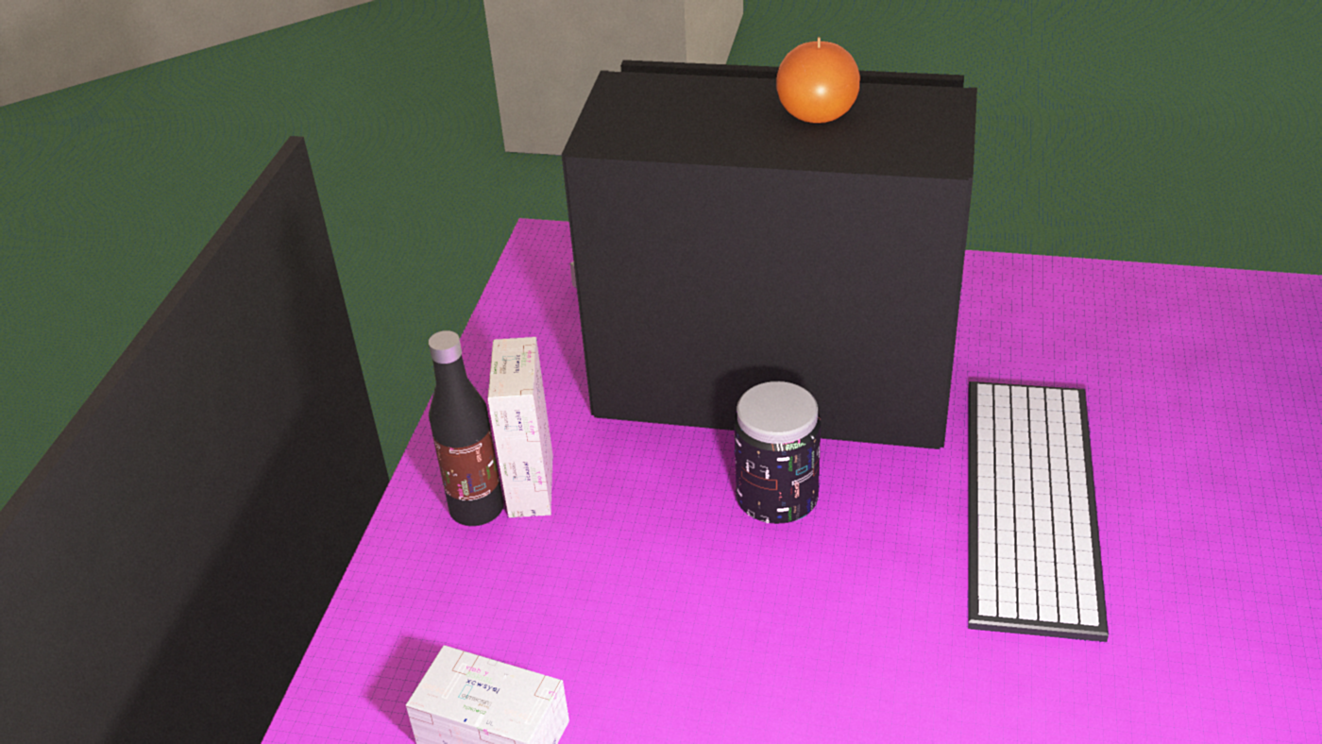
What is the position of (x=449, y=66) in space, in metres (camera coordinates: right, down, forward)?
(-0.581, -0.840, 3.835)

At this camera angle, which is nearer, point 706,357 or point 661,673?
point 661,673

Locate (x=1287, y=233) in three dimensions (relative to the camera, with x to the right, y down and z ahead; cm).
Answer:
(136.4, -30.1, 303.5)

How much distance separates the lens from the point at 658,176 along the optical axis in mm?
1379

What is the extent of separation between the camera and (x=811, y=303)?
1444 millimetres

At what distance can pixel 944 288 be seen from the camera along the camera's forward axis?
4.592ft

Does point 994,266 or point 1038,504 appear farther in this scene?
point 994,266

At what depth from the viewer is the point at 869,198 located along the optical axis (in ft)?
4.425

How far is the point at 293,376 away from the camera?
1970mm

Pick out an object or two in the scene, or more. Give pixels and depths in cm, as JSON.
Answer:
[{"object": "keyboard", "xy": [1032, 514], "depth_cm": 143.9}, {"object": "jar", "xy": [777, 452], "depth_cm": 139.3}]

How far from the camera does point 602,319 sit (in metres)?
1.512

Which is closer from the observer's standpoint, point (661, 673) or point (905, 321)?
point (661, 673)

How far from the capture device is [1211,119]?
3.413 metres

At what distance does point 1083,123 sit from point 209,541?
2457mm

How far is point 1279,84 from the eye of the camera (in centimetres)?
352.4

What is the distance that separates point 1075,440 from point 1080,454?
0.88 inches

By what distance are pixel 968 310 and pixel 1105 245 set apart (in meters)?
1.452

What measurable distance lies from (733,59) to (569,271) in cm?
210.0
